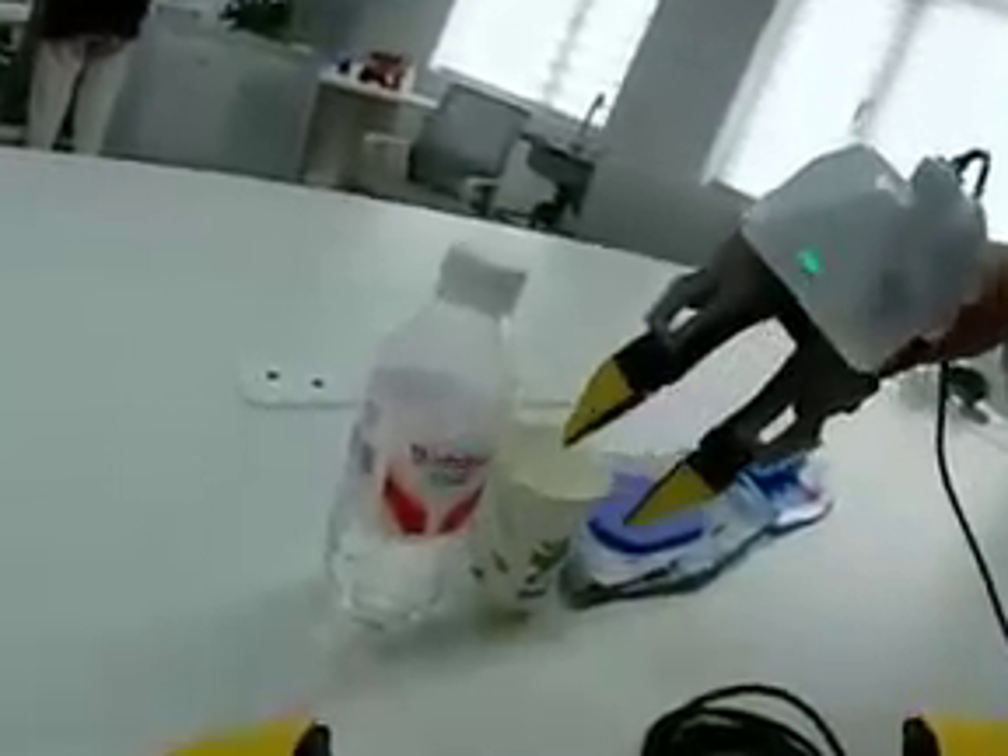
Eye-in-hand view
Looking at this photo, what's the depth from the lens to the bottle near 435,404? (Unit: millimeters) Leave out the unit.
270
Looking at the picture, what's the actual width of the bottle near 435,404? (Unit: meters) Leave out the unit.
0.055
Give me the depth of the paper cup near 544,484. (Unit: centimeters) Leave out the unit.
36.1
